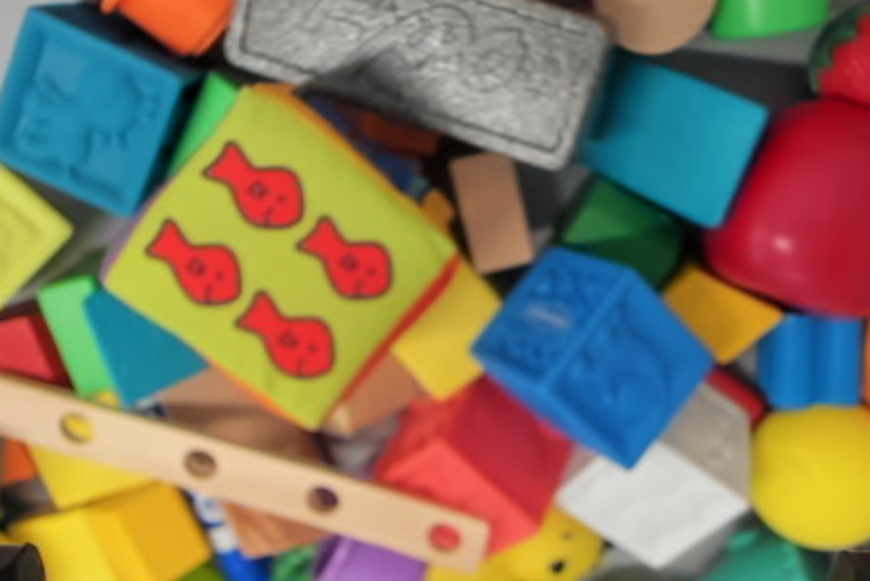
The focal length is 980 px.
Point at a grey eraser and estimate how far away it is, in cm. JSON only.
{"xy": [416, 41], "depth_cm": 32.8}
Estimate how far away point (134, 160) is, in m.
0.349
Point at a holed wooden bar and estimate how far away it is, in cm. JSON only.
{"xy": [156, 447], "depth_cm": 39.5}
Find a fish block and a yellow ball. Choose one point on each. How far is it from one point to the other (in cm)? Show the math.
Fish block: at (280, 245), depth ≈ 29.1 cm
Yellow ball: at (828, 475), depth ≈ 38.7 cm
Offset across the image ≈ 21.2 cm
Depth offset = 38.7 - 29.1 = 9.6 cm
Straight-line distance = sqrt(offset across the image^2 + depth offset^2) = sqrt(21.2^2 + 9.6^2) = 23.3 cm
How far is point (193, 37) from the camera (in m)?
0.348
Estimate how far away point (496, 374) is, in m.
0.365
